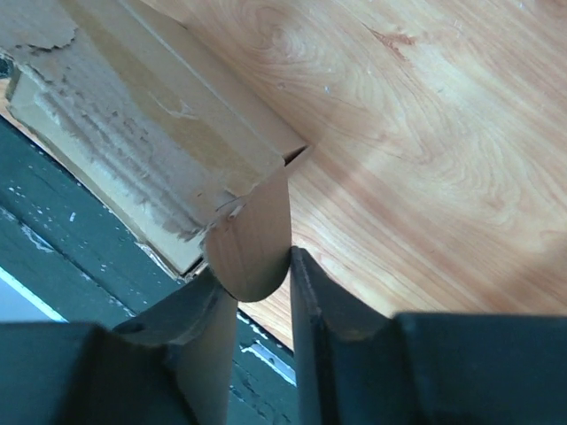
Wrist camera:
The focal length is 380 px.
Of the pair the point at (469, 213) and the point at (186, 304), the one farther out is the point at (469, 213).
Along the camera's viewing axis, the point at (524, 228) is 229 mm out.
The depth offset of the point at (302, 157) relative to the point at (63, 68) is 144 mm.
The 3D distance between the point at (302, 157) and the point at (306, 19) comes to 79 mm.
